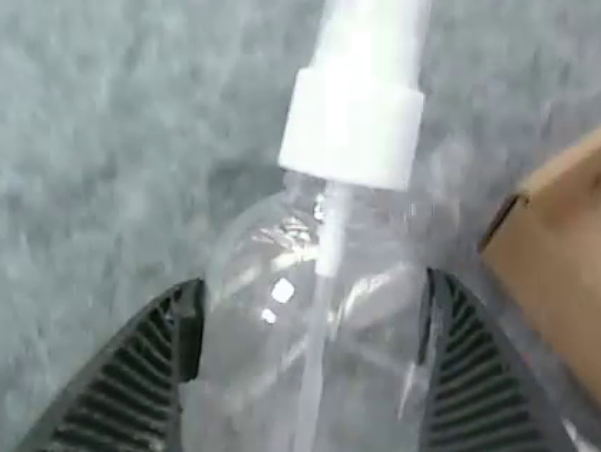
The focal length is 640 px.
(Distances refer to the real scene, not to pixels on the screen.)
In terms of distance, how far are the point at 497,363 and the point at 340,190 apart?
0.043 meters

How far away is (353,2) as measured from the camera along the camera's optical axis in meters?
0.117

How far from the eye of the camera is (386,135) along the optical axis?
11.9 cm

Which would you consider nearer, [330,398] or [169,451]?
[169,451]

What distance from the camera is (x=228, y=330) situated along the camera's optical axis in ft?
0.412

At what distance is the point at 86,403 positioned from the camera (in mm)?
96

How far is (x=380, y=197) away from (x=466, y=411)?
0.154 ft

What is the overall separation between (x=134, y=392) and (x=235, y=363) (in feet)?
0.098

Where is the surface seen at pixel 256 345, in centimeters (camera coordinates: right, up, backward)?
(-0.8, -2.3, -12.6)

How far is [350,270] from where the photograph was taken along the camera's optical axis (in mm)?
126

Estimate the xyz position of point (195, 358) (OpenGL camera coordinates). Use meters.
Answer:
(-0.019, -0.024, -0.122)

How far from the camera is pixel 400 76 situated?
11.9 centimetres

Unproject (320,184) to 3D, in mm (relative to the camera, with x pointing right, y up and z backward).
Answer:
(4, 8, -125)

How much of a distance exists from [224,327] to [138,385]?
0.027m

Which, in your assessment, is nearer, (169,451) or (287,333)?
(169,451)

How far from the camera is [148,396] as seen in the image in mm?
100

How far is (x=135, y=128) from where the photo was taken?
263 mm

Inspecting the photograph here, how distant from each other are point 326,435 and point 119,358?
50 mm

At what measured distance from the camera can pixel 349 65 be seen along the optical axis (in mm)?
117

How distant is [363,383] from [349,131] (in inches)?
2.01
